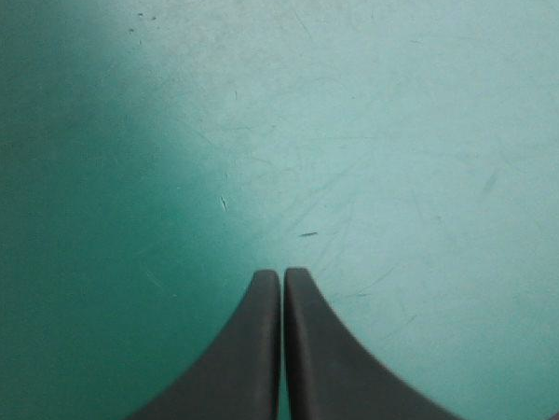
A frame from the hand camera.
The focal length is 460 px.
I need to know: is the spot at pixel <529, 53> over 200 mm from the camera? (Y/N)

Y.

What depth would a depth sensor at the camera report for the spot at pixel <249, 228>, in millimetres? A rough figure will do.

241 mm.

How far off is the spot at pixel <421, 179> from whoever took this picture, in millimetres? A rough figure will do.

240 mm.

